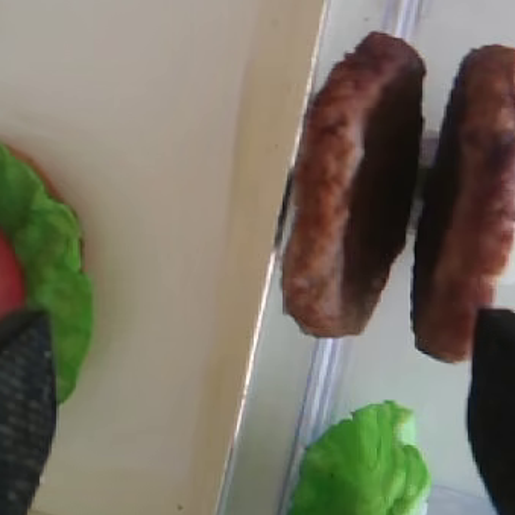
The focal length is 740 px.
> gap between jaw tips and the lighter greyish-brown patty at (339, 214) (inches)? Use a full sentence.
The gap between the jaw tips and the lighter greyish-brown patty at (339, 214) is about 2.7 in.
